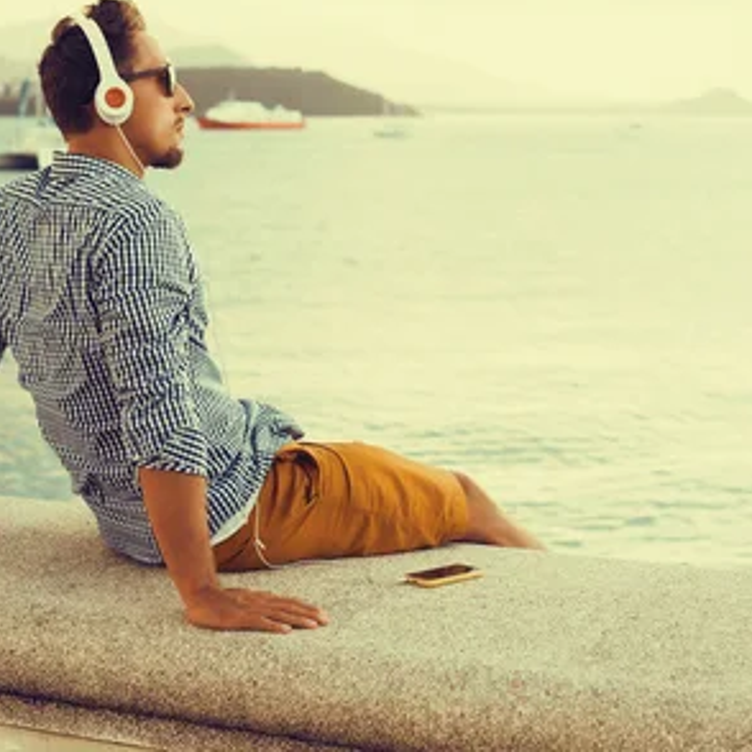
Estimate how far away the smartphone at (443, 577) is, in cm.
210.2
